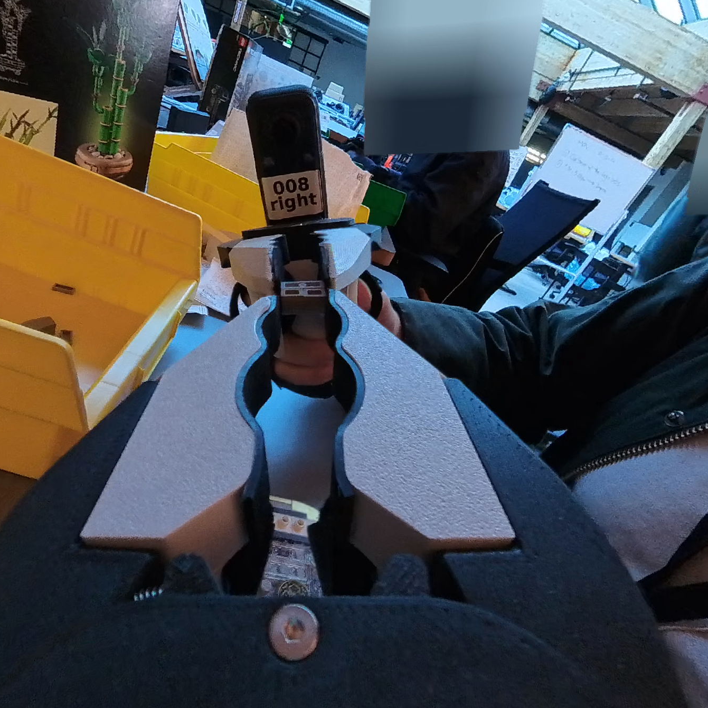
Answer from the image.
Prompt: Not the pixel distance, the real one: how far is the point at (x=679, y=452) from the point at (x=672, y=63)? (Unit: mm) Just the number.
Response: 6998

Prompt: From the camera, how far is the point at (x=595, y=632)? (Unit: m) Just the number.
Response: 0.059

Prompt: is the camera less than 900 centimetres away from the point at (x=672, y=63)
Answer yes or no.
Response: Yes

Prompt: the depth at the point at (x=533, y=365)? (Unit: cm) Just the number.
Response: 40.7

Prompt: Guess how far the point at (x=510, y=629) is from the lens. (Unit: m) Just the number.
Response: 0.055

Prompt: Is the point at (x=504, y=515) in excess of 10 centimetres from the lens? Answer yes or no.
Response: No

